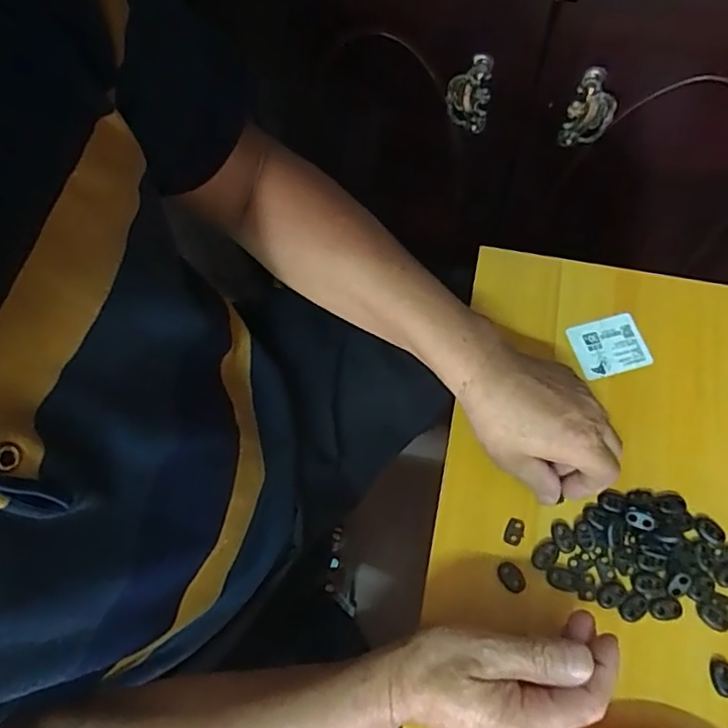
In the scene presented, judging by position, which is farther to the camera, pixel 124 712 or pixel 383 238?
pixel 383 238

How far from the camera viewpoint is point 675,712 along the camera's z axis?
38.4 cm

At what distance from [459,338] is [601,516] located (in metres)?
0.176

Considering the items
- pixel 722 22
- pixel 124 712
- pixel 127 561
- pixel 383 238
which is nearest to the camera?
pixel 127 561

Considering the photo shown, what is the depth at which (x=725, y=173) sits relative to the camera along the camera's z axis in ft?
2.003

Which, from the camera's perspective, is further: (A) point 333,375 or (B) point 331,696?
(A) point 333,375

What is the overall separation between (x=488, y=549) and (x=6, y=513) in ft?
1.026

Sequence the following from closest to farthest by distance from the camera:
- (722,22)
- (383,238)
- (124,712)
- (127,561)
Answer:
(127,561) → (124,712) → (383,238) → (722,22)

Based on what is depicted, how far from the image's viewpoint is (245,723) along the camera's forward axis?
13.27 inches

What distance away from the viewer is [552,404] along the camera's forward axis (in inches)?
15.07

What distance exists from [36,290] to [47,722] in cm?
25.9

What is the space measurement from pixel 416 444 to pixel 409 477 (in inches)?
2.24

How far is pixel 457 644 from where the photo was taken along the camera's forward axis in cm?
34.1

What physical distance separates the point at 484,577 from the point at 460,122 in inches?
17.14

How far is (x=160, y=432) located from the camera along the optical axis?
0.314 meters

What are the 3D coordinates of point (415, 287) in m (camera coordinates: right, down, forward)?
(0.035, -0.052, 0.398)

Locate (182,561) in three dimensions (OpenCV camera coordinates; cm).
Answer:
(-11.0, 12.0, 35.1)

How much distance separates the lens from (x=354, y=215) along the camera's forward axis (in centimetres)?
41.2

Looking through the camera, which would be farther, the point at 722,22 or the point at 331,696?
the point at 722,22

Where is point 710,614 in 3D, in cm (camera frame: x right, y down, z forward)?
(24.2, 17.5, 40.4)

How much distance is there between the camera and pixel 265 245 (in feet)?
1.390

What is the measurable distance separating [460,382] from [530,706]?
0.193m

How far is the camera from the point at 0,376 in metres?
0.220
